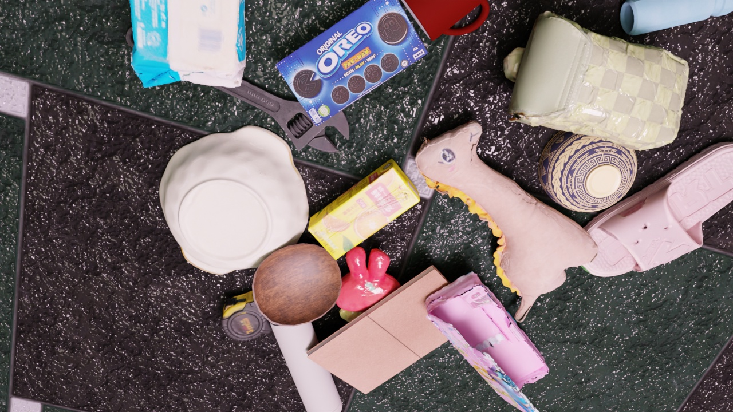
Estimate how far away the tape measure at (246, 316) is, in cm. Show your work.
Endpoints: (234, 296), (253, 339)
Real size ≈ 6.5 cm
Size in the image = √((253 − 234)² + (339 − 296)²) = 47 px
Focal length ≈ 530 px
Depth = focal length × real size ÷ size in the image = 530 × 6.5 ÷ 47 = 73.3 cm
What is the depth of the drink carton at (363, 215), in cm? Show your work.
Endpoints: (318, 242), (408, 177)
Real size ≈ 13.8 cm
Size in the image = √((408 − 318)² + (242 − 177)²) = 111 px
Depth = focal length × real size ÷ size in the image = 530 × 13.8 ÷ 111 = 65.9 cm
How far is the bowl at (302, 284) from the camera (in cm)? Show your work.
Endpoints: (252, 284), (341, 284)
Real size ≈ 11.4 cm
Size in the image = 341 − 252 = 89 px
Depth = focal length × real size ÷ size in the image = 530 × 11.4 ÷ 89 = 67.9 cm
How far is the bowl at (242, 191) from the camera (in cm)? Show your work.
Endpoints: (168, 226), (300, 173)
Real size ≈ 17.6 cm
Size in the image = √((300 − 168)² + (226 − 173)²) = 142 px
Depth = focal length × real size ÷ size in the image = 530 × 17.6 ÷ 142 = 65.7 cm
